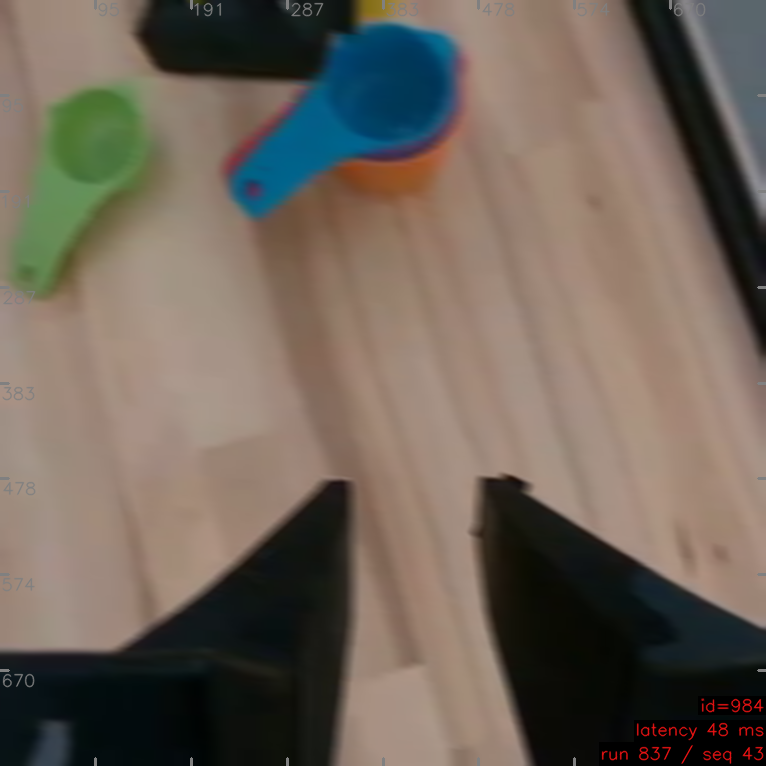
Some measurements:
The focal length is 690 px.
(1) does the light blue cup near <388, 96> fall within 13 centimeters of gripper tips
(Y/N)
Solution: N.
